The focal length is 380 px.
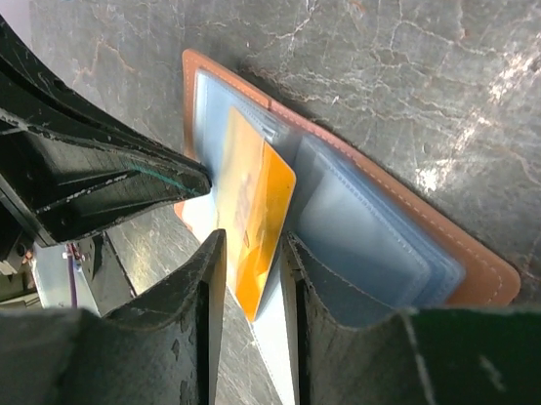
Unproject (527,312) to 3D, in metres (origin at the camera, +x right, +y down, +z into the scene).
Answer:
(0.023, 0.010, 0.035)

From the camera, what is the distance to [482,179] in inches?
4.04

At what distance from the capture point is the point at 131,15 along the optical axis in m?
0.250

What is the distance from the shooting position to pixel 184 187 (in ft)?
0.615

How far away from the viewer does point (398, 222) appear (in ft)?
0.371

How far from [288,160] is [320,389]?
3.57 inches

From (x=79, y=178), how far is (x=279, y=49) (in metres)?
0.109

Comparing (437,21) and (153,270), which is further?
(153,270)

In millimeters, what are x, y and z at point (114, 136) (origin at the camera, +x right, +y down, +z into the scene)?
(-71, -30, 171)

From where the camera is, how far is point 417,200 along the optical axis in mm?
116

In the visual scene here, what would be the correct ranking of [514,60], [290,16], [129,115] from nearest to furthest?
[514,60], [290,16], [129,115]

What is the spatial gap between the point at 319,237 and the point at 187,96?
0.102 meters

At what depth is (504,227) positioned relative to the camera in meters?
0.101

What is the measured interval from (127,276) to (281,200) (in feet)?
0.877

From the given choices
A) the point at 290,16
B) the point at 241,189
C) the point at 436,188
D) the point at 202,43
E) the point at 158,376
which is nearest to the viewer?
the point at 158,376

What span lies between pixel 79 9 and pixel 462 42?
34.7 cm

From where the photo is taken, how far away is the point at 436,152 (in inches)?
4.38

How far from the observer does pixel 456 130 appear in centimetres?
10.6

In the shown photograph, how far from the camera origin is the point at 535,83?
9.0 centimetres

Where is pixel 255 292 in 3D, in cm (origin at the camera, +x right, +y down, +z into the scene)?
(-0.7, 3.9, 16.9)

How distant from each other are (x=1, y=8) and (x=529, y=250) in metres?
0.691

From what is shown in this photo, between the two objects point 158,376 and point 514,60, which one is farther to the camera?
point 514,60

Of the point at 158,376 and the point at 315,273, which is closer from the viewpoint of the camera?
the point at 158,376
